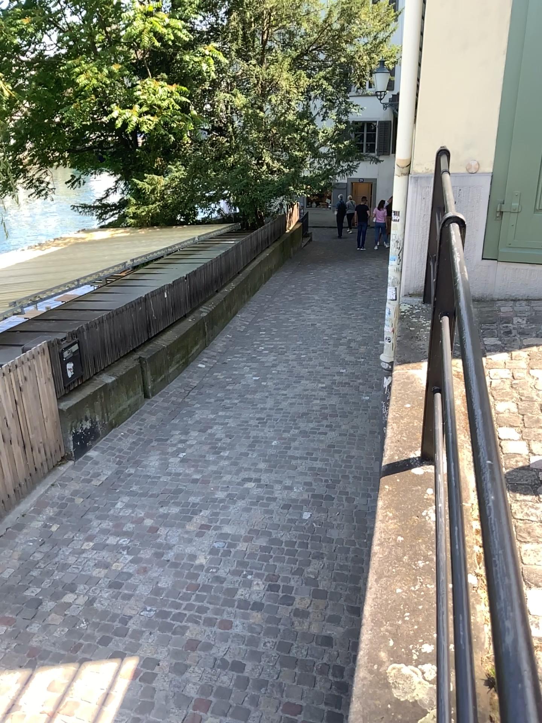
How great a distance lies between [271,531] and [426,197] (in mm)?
2763

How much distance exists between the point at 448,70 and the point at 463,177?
613mm

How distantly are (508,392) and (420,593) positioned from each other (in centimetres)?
132

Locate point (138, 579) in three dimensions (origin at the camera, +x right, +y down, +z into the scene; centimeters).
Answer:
(-95, 155, 425)

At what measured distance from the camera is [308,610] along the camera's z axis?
3.91 metres

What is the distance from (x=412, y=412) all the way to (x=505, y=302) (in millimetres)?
1414

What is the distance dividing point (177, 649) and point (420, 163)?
331 cm

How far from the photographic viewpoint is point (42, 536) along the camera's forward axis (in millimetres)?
4855

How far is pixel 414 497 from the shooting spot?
2164mm

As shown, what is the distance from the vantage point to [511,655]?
150 cm

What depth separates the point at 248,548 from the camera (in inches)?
180

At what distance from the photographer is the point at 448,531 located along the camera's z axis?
116 cm

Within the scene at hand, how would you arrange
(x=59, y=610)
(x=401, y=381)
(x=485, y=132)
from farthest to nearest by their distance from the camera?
1. (x=59, y=610)
2. (x=485, y=132)
3. (x=401, y=381)

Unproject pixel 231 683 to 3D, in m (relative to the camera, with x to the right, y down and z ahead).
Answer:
(-0.23, 1.81, 3.37)

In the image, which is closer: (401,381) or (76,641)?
(401,381)

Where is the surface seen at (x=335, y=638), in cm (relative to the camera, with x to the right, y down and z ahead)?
(39, 171, 369)

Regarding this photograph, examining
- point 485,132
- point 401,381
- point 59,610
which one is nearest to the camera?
point 401,381

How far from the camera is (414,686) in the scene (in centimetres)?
151

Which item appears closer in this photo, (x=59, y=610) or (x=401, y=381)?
(x=401, y=381)

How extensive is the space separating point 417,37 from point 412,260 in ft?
4.25

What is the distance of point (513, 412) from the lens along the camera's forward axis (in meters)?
2.62

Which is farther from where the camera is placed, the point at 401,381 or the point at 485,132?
the point at 485,132

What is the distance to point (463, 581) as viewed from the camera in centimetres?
107
